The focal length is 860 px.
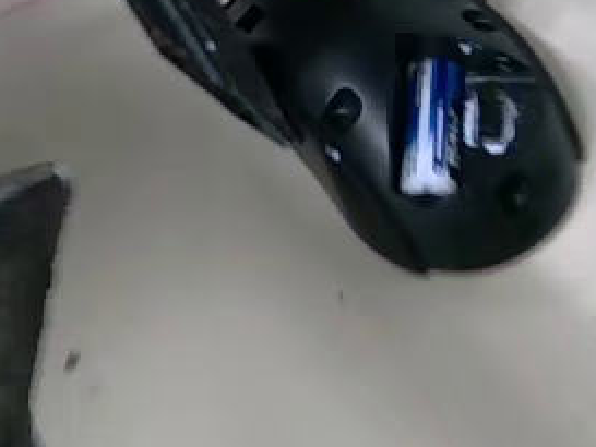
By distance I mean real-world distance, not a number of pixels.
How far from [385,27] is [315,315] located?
0.225 feet

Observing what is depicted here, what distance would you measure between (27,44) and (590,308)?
7.54 inches

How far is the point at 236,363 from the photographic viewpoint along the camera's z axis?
0.650ft

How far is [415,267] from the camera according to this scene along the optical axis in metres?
0.198

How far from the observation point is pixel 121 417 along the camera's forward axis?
0.196 metres

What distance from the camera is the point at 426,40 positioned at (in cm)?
19.2

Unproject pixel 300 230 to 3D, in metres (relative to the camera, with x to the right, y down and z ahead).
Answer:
(0.000, 0.001, 0.215)

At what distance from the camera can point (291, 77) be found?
0.663 feet

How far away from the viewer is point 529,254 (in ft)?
0.652

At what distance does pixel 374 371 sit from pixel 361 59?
0.228 ft

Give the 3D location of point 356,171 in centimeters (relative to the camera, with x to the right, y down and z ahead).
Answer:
(1.3, -1.2, 19.4)

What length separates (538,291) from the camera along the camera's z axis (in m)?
0.195

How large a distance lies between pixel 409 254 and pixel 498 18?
6.1 cm

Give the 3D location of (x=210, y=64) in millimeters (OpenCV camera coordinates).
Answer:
(-20, -37, 196)

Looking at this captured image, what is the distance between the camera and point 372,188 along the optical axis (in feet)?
0.633

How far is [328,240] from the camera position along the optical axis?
21.2cm
